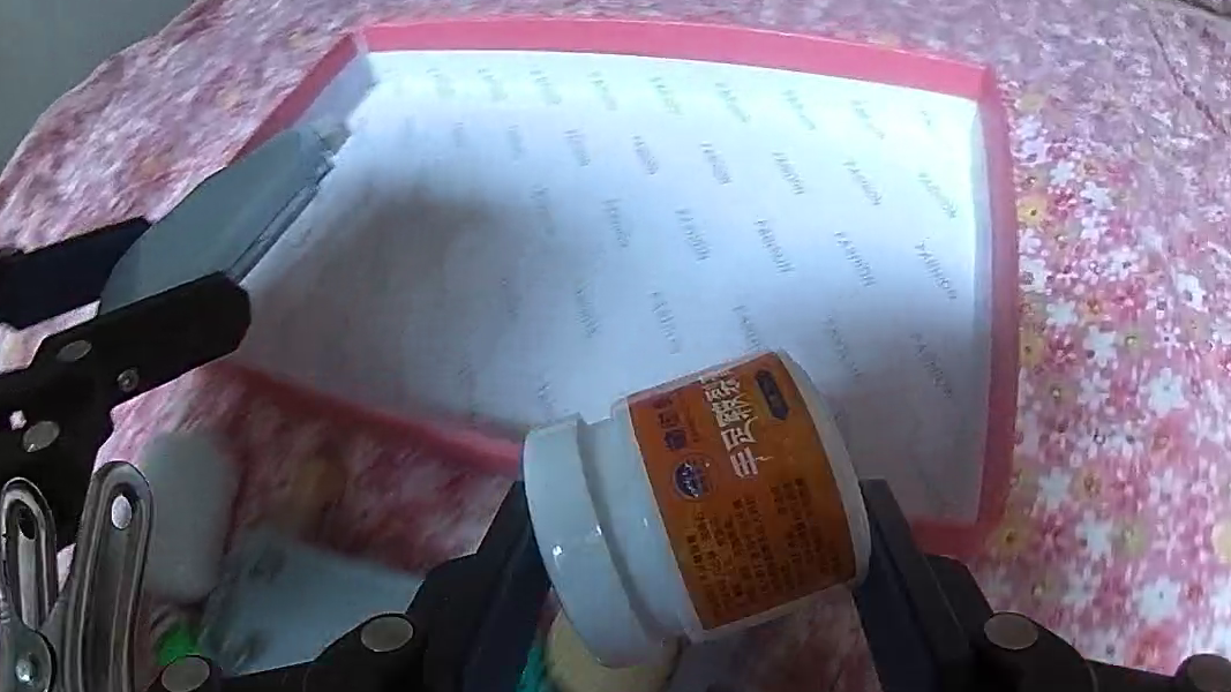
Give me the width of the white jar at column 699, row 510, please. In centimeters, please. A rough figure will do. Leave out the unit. 4
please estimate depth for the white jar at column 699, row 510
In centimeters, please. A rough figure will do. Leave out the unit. 9
